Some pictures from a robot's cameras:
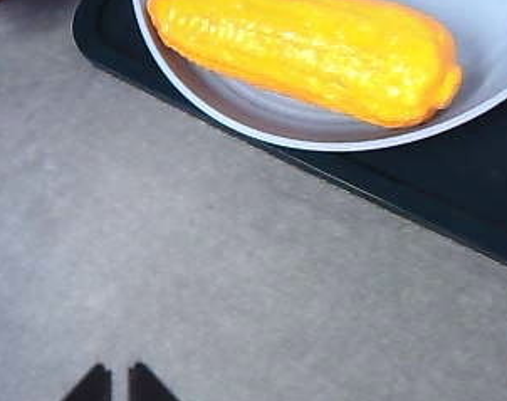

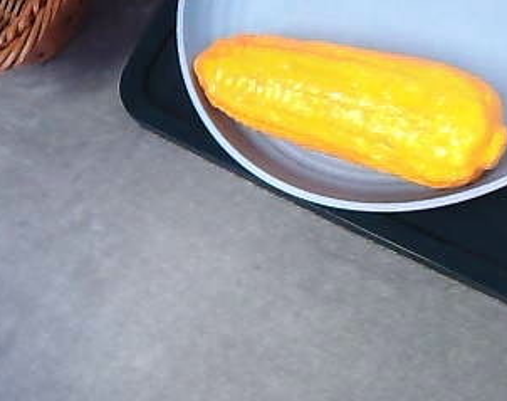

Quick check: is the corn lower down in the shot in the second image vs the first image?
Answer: Yes.
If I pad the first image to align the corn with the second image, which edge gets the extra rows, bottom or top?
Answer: Top.
